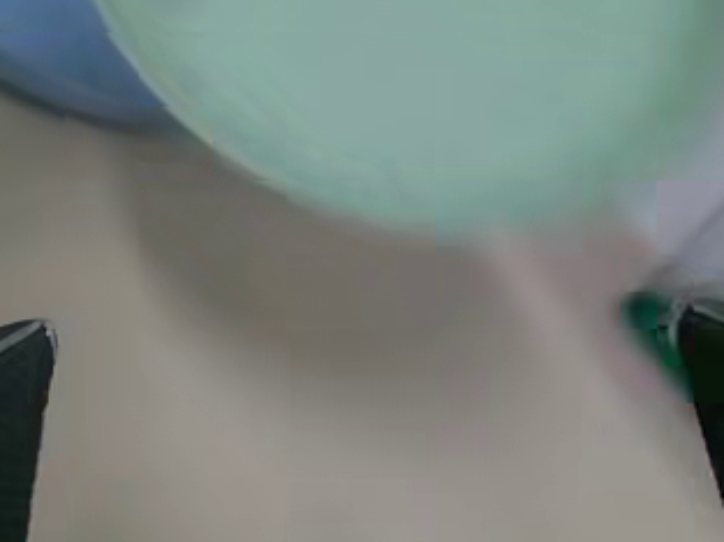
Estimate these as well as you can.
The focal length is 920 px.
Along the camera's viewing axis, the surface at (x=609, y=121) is 279 mm out.
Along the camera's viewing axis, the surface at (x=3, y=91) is 356 mm out.
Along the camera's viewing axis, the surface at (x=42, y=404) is 95 mm out.
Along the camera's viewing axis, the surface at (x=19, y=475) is 85 mm out.
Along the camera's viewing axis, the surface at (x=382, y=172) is 263 mm out.
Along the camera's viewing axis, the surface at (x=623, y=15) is 290 mm out.
